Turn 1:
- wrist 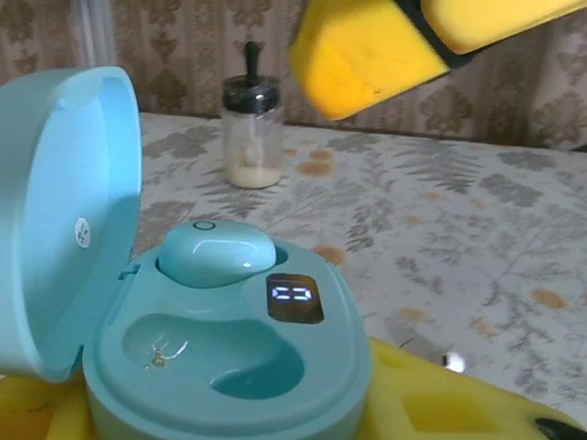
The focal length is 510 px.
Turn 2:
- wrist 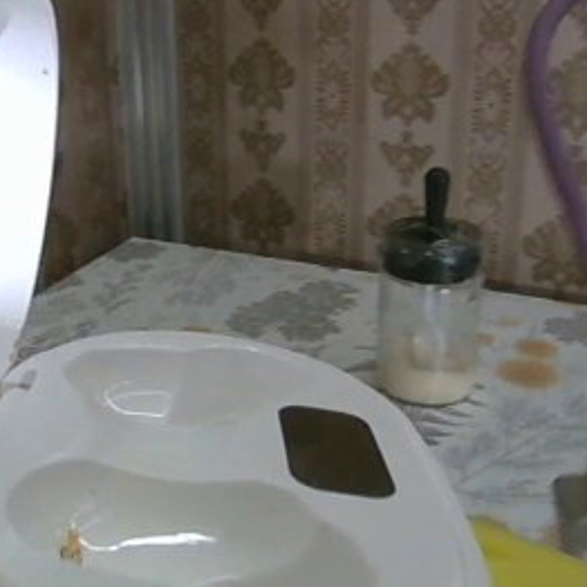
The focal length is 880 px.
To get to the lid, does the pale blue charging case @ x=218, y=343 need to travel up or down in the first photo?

up

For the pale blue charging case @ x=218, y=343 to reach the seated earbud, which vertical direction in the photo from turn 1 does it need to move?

up

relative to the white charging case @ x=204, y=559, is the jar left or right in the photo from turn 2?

right

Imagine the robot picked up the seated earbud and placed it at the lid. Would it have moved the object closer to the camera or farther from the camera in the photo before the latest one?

farther

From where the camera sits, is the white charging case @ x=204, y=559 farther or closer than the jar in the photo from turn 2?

closer

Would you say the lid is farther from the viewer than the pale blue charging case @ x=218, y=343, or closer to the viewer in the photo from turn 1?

farther

